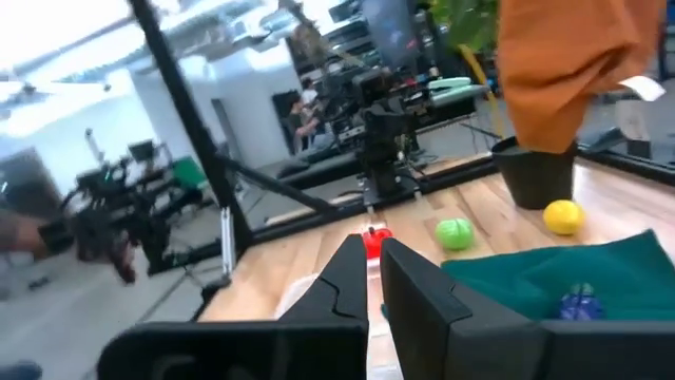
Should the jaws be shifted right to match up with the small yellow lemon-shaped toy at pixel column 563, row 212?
Yes
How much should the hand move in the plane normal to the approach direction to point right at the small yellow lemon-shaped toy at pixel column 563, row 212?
0.276 meters right, then 0.117 meters down
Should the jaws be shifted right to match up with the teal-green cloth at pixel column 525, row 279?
Yes
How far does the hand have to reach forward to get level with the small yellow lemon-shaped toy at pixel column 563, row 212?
0.297 meters
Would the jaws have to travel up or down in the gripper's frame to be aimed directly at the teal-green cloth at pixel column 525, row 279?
Down
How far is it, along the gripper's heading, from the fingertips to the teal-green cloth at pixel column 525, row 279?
0.195 meters
